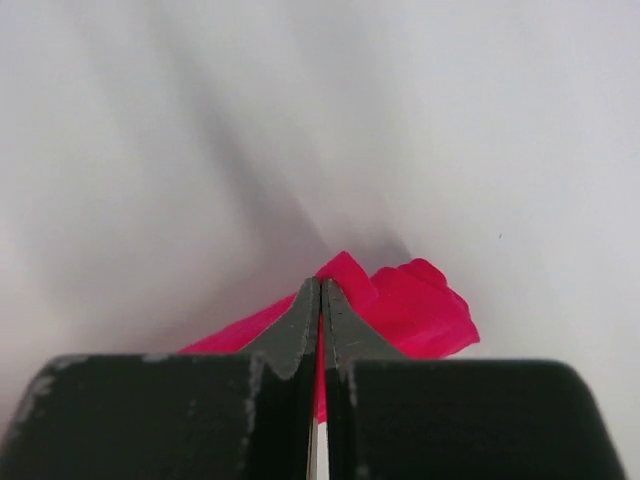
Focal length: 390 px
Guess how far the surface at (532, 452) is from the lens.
3.0 centimetres
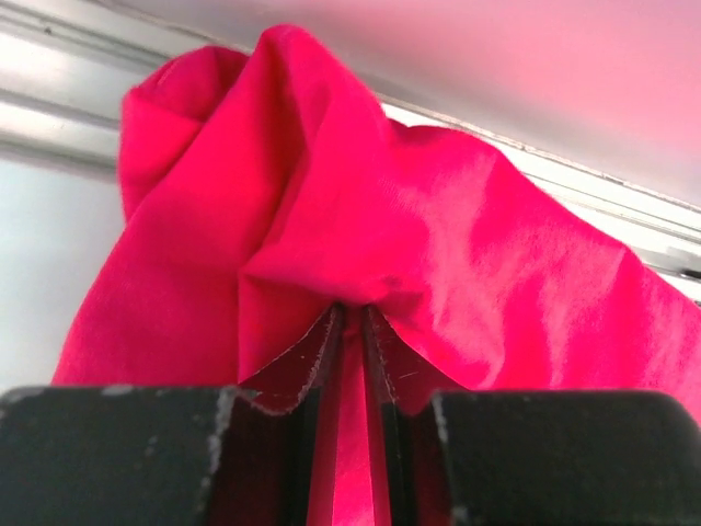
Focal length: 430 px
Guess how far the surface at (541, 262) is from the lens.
16.9 centimetres
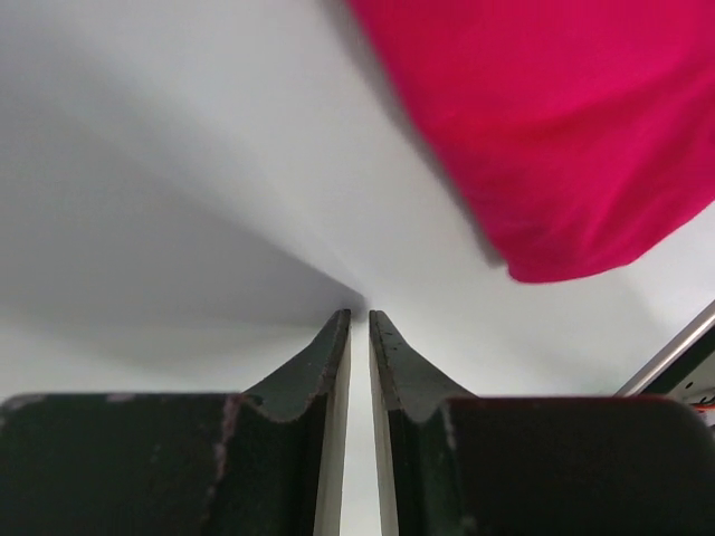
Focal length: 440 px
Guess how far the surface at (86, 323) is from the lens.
12.1 centimetres
